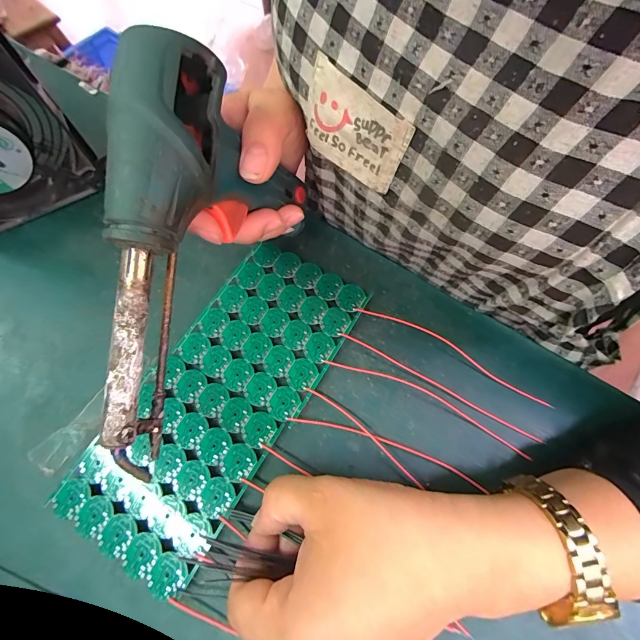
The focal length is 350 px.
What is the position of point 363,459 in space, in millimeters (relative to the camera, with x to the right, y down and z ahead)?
(27, 86, 215)

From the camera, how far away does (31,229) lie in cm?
29.7

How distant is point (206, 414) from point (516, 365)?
20.8 centimetres

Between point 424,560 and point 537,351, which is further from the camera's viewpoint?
point 537,351

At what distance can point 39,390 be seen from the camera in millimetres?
238

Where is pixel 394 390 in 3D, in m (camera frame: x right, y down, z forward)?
(0.049, 0.047, 0.232)

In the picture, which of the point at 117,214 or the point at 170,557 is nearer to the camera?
the point at 117,214

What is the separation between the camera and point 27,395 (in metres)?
0.236

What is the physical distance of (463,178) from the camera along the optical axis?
138 mm

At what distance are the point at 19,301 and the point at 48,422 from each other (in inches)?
4.13

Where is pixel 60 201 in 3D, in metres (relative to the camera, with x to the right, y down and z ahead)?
(-0.221, -0.101, 0.299)

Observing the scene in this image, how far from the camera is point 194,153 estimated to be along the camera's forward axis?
0.141 meters

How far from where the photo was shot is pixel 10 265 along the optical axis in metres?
0.284

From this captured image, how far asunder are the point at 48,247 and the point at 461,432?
1.138 ft

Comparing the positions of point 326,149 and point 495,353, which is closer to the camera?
point 326,149

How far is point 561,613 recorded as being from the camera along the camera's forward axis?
141mm

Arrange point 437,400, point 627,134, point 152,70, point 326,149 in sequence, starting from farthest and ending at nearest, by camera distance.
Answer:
1. point 437,400
2. point 326,149
3. point 152,70
4. point 627,134

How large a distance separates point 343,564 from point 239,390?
0.119 m

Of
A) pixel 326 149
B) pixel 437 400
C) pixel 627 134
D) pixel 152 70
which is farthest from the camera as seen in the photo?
pixel 437 400

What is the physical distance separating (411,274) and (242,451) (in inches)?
6.72

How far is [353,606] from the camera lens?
12.8 centimetres

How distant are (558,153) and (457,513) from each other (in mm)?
141

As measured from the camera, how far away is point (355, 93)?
0.155m
